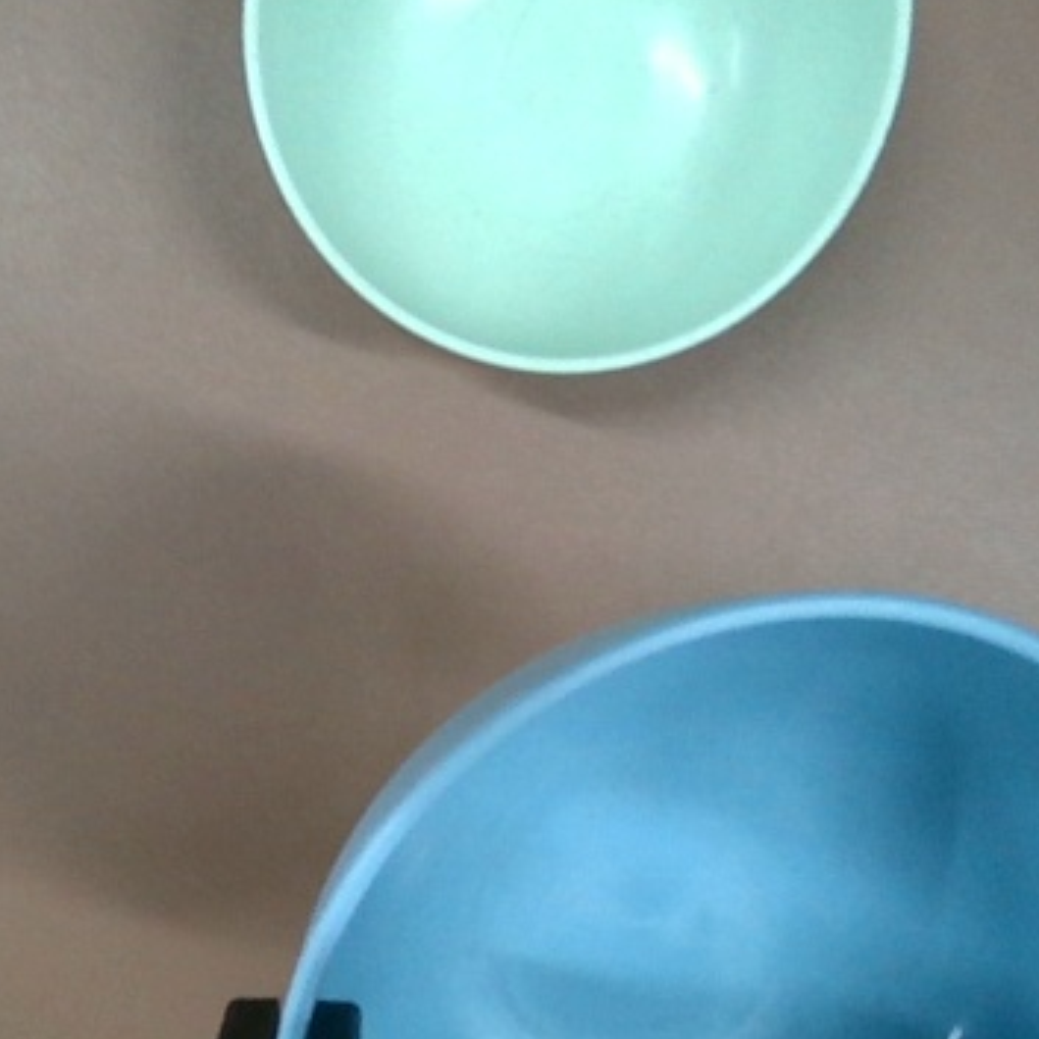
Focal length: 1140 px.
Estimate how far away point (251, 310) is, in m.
0.296
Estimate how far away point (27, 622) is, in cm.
31.5
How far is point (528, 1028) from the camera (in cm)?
19.7
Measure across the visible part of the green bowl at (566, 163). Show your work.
Real span ≈ 12.3 cm
Edges: (272, 166), (872, 166)
Apparent span = 872 - 272 = 600 px
